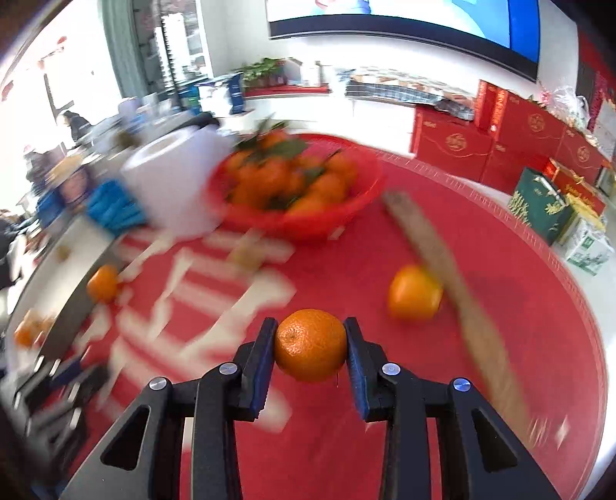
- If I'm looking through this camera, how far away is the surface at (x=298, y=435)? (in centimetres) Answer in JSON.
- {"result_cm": 11.8}
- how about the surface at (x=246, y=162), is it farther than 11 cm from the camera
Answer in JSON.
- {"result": true}
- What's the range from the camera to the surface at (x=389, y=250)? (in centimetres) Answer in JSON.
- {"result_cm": 20.4}
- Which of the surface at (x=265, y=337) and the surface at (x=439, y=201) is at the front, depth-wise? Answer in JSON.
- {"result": "surface at (x=265, y=337)"}
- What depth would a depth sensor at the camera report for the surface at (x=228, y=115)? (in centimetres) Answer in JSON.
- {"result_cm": 132.8}
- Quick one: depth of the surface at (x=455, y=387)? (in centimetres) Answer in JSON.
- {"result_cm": 6.1}
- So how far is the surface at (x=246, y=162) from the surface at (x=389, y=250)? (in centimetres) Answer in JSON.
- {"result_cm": 15.2}
